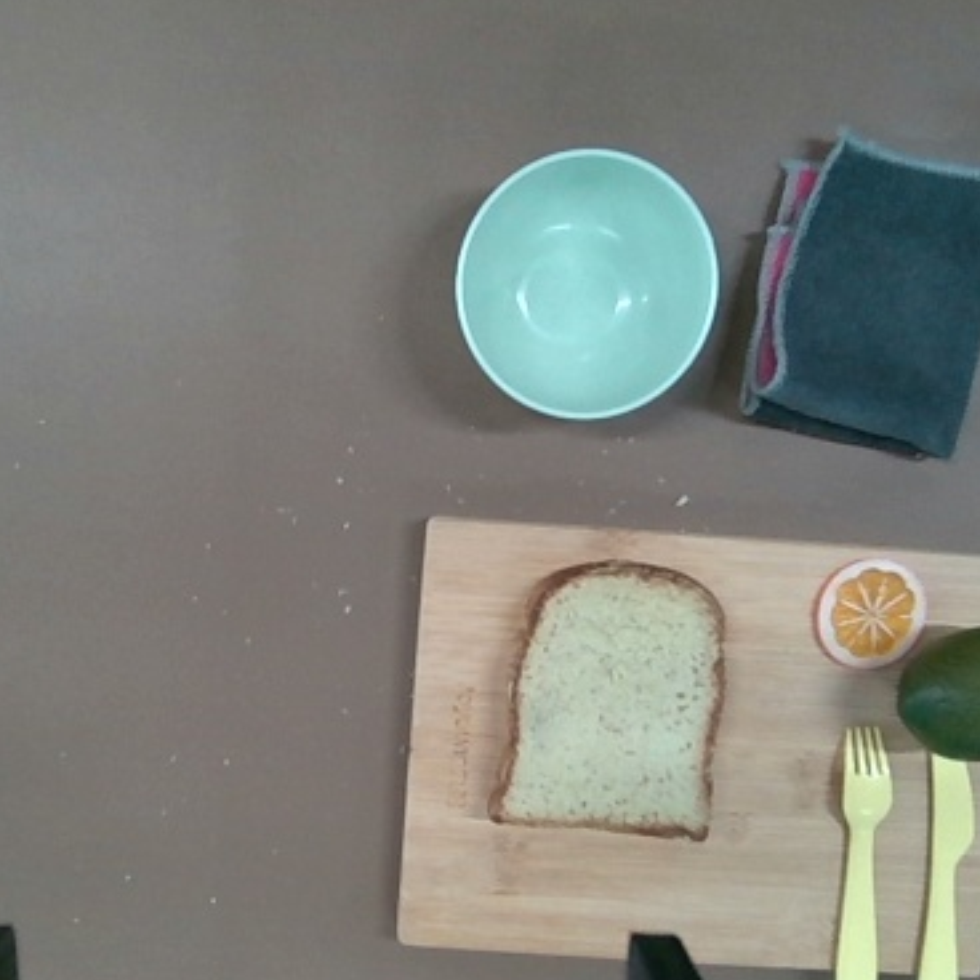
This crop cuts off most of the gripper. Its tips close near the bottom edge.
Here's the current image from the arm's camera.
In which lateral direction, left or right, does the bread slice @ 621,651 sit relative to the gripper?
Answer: Right.
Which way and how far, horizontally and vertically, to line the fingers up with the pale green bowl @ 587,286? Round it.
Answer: Right 4 inches, then up 6 inches.
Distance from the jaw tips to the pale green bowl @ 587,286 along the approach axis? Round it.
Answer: Approx. 14 inches.
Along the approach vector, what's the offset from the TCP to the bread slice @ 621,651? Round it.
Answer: Approx. 14 inches.
